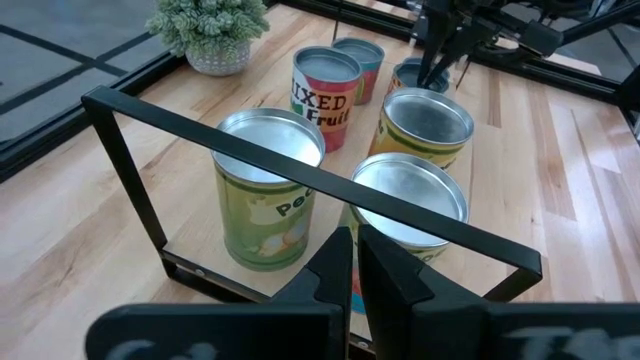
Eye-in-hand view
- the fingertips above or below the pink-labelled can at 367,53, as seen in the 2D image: below
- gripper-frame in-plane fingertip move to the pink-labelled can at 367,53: right by 4 cm, up by 7 cm
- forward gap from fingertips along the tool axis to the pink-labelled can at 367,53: 33 cm
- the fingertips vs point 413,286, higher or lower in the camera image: higher
